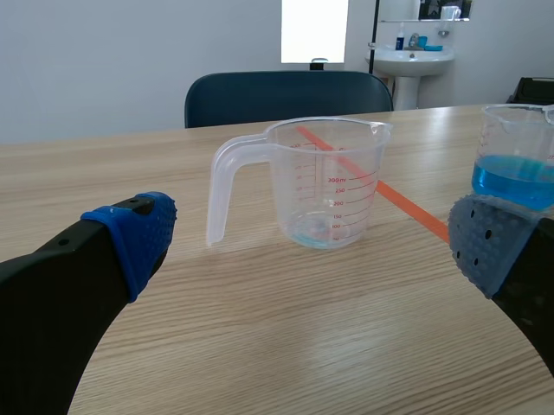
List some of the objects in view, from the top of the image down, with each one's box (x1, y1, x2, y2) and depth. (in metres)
metal faucet: [404, 33, 423, 50], 2.107 m
white pedestal sink: [374, 46, 454, 110], 2.110 m
dark blue chair: [184, 71, 393, 128], 0.681 m
clear plastic measuring cup: [472, 105, 554, 210], 0.306 m
clear plastic measuring cup: [207, 118, 391, 249], 0.228 m
red tape strip: [297, 126, 449, 244], 0.309 m
blue liquid: [472, 156, 554, 210], 0.306 m
blue liquid: [284, 212, 366, 249], 0.263 m

